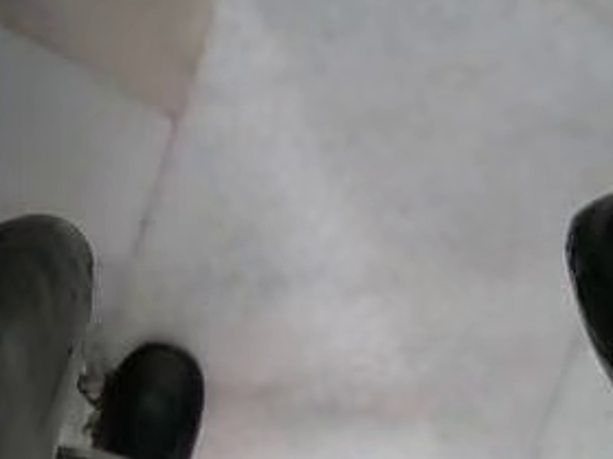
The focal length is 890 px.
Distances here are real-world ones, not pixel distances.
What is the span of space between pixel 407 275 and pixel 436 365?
67 mm

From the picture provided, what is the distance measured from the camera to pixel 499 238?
63.9cm

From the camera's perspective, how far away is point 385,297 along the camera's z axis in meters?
0.632

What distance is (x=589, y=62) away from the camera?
643 millimetres

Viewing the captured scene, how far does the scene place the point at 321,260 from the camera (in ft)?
2.055

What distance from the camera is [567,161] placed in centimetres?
64.3

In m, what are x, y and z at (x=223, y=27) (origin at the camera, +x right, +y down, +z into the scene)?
(-0.059, -0.140, 0.617)

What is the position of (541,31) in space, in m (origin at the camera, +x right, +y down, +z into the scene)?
(0.161, -0.137, 0.639)

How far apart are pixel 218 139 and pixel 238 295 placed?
0.110m

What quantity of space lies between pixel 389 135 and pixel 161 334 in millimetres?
213

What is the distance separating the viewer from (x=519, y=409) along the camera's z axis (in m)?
0.643

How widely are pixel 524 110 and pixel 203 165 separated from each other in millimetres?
227

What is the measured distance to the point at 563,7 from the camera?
2.102ft

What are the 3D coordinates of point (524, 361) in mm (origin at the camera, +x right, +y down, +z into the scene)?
(152, 94, 642)

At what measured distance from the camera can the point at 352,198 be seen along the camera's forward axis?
628mm

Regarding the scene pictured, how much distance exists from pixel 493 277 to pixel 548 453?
13.3cm

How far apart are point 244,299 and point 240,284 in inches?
0.45

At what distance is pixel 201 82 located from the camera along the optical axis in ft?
2.019
